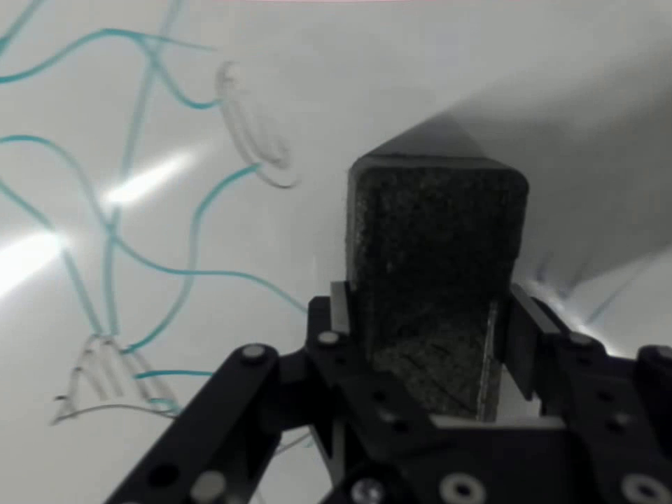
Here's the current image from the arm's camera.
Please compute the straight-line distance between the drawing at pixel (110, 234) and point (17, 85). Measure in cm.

5 cm

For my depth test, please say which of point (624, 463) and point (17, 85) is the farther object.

point (17, 85)

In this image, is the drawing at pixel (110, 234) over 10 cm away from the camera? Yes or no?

yes

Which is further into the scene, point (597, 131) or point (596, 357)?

point (597, 131)

